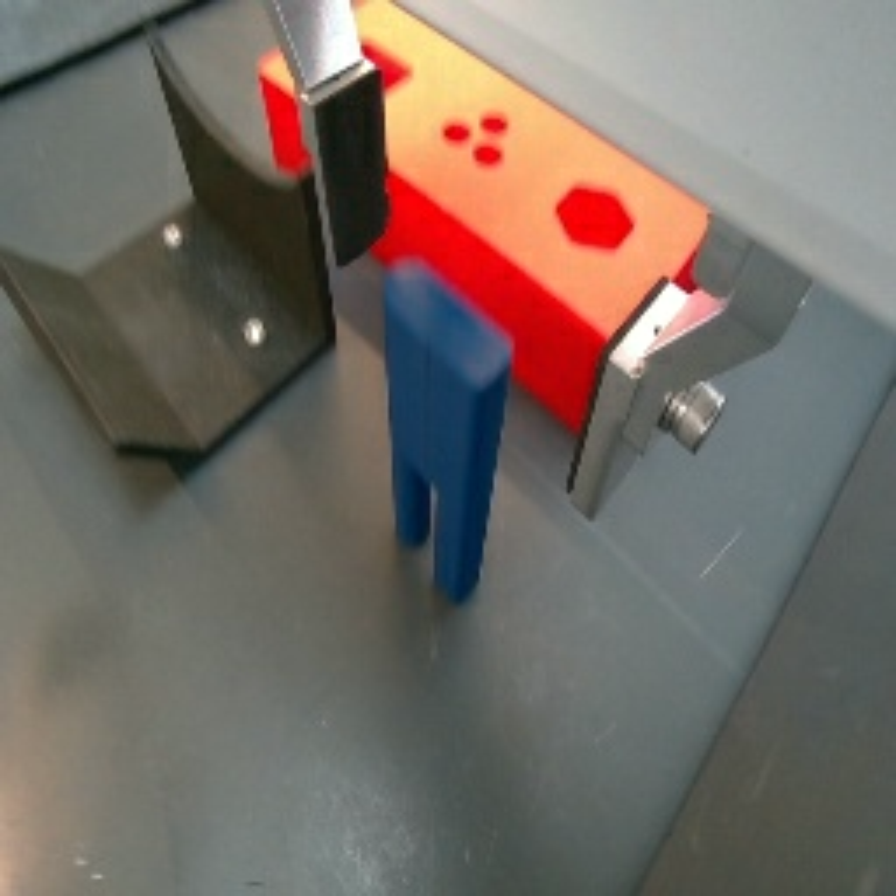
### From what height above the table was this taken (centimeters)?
~20.3 centimetres.

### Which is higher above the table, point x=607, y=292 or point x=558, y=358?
Point x=607, y=292.

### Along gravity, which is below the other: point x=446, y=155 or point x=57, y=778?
Point x=57, y=778.

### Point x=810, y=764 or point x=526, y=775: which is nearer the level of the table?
Point x=526, y=775.

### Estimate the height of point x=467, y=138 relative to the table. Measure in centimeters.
~4.6 centimetres.

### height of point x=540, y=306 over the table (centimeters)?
~4.1 centimetres.

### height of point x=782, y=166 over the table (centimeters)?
~16.8 centimetres.

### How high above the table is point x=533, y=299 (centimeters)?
~4.2 centimetres.

